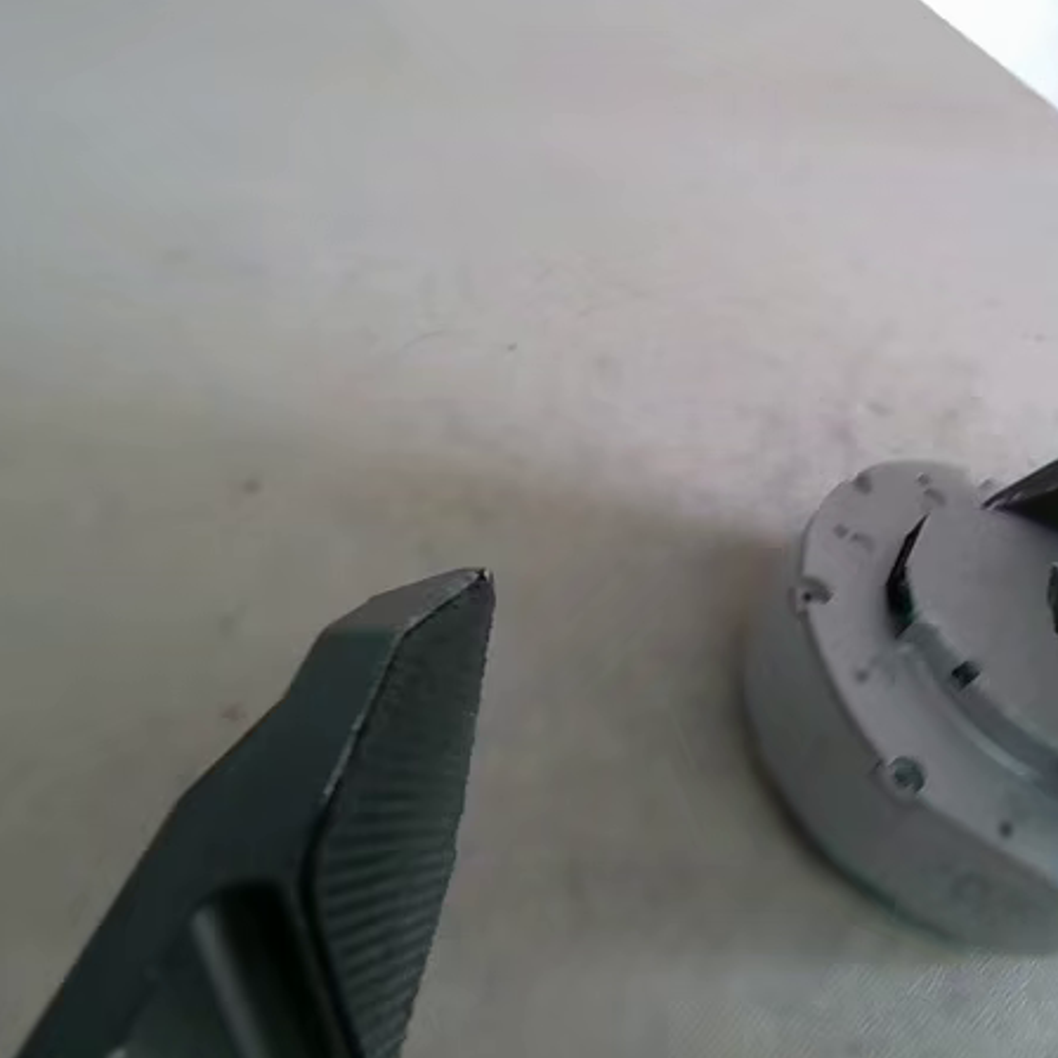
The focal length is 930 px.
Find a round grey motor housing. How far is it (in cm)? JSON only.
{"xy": [912, 704], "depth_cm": 15.0}
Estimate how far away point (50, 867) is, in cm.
11.3
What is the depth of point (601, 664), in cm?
16.5
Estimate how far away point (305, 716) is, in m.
0.068
